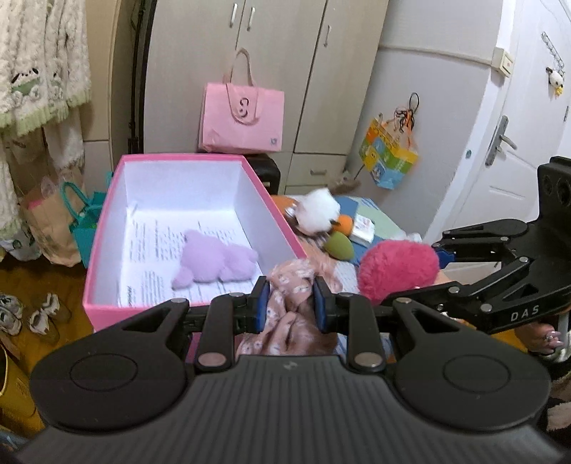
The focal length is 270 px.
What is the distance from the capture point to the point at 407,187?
104.6 cm

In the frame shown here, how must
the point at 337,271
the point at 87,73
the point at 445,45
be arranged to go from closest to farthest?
the point at 337,271 → the point at 87,73 → the point at 445,45

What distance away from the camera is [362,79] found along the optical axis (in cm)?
116.7

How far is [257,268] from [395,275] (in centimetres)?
22.9

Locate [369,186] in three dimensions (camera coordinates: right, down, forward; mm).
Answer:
(406, -171, 1286)

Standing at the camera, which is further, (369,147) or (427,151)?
(369,147)

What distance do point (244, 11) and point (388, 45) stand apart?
72.9 cm

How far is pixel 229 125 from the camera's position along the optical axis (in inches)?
36.64

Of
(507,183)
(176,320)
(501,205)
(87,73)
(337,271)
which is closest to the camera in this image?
(176,320)

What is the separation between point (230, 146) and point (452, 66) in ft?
3.016

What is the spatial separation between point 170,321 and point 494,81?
1065mm

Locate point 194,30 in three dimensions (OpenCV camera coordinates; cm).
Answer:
(-34.7, -70.5, 75.9)

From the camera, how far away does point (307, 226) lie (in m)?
0.444

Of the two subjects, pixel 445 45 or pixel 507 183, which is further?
pixel 507 183

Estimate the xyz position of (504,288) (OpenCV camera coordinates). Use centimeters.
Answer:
(13.5, 4.3, 12.2)

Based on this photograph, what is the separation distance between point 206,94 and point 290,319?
0.961 m

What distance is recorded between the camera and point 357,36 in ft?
3.316

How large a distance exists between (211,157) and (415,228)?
89.8 cm

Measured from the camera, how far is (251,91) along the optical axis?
36.92 inches

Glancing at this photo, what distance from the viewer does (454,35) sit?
2.268ft

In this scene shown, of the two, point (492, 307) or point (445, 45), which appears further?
point (445, 45)

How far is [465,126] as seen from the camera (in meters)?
0.749

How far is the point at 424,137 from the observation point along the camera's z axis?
932 millimetres
